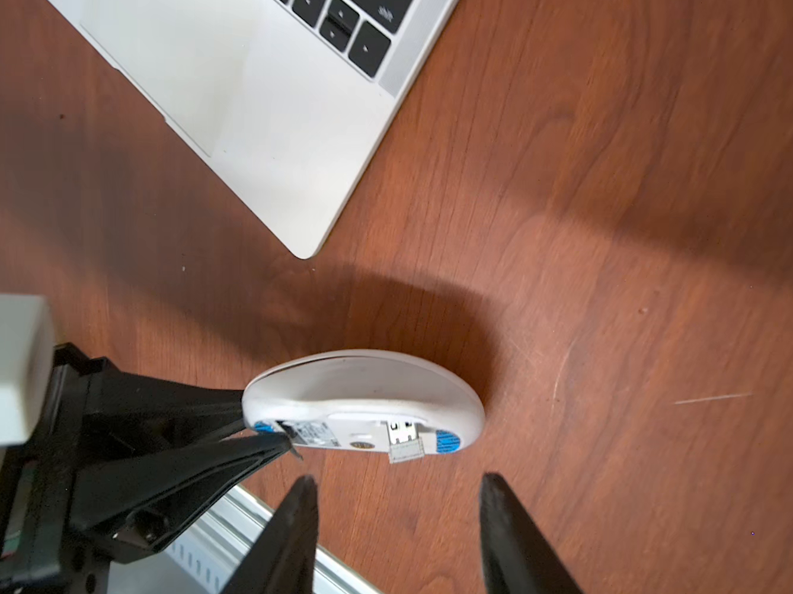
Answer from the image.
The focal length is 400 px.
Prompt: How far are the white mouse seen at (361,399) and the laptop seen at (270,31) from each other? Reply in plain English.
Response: Roughly 6.8 in in a straight line.

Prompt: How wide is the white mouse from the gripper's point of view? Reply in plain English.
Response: About 1.8 in, judging by the image.

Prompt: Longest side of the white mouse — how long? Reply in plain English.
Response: 4.2 in.

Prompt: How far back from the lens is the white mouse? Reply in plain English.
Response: About 6.6 in from the camera.

